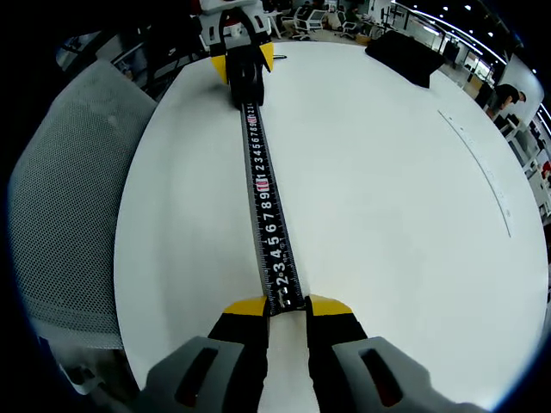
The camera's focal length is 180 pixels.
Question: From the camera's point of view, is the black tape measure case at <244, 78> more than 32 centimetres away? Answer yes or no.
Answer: no

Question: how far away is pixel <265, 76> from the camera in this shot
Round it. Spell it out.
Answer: twenty-seven centimetres

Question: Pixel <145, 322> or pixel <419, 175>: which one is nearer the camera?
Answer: pixel <145, 322>

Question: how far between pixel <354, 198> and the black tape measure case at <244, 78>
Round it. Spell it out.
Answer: twenty centimetres

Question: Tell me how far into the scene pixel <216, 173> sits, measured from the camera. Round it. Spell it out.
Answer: eighteen centimetres

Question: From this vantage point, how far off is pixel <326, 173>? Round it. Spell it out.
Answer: seventeen centimetres

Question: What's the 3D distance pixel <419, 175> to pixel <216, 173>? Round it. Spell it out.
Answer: twenty-three centimetres

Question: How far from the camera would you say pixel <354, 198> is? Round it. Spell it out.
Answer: sixteen centimetres

